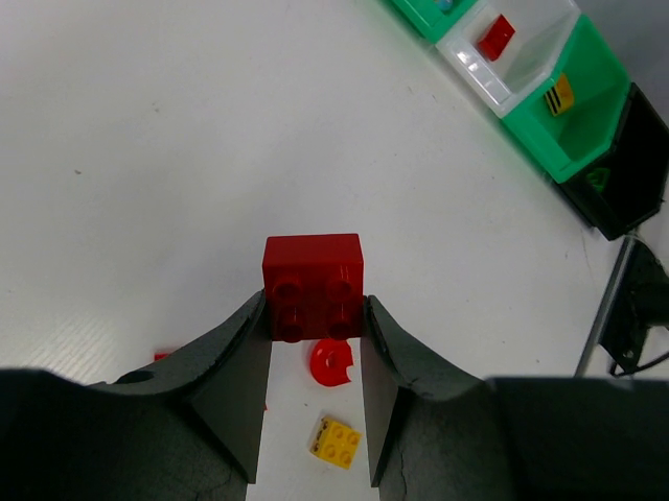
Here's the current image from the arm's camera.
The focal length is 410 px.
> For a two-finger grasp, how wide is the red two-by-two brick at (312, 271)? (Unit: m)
Approximately 0.030 metres.
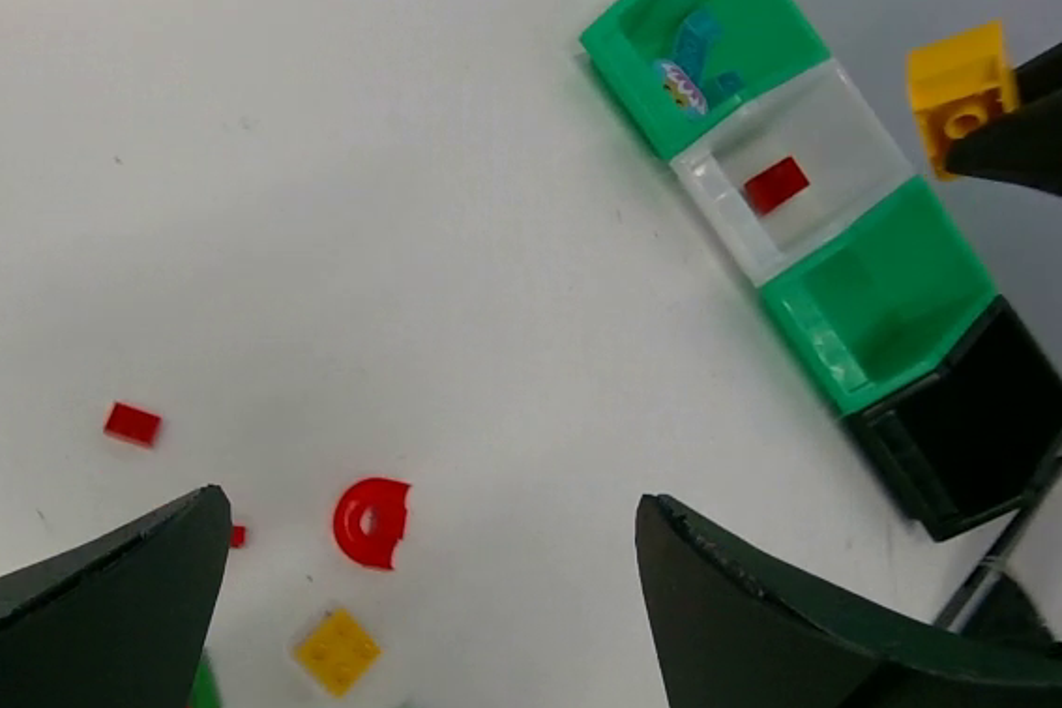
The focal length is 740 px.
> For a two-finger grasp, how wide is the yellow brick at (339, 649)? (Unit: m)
Approximately 0.033 metres.
